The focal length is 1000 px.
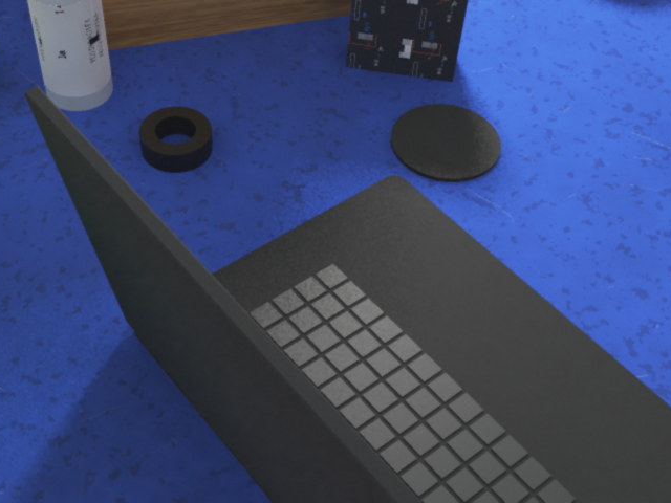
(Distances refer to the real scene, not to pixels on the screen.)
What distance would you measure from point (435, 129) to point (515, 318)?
0.656 feet

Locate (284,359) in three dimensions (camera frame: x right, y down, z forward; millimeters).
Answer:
(-20, 42, 389)

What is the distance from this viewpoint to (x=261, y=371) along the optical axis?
0.407 m

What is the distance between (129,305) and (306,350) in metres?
0.120

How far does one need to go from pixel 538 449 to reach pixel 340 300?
0.535 feet

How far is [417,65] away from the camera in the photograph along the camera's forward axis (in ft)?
2.796

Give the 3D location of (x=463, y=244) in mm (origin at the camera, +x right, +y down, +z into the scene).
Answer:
(92, -5, 722)

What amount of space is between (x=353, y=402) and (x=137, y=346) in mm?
150

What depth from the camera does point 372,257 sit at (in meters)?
0.709

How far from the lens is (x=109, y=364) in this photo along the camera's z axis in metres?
0.650

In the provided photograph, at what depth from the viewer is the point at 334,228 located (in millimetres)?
725

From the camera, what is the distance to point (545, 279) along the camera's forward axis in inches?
28.40

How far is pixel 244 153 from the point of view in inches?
31.02

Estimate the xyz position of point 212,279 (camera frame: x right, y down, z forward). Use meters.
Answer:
(-0.051, 0.012, 0.414)

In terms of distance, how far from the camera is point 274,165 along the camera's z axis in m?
0.781

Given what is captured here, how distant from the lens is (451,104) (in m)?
0.842

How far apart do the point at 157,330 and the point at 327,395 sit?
0.122 m

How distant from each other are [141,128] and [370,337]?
0.843ft
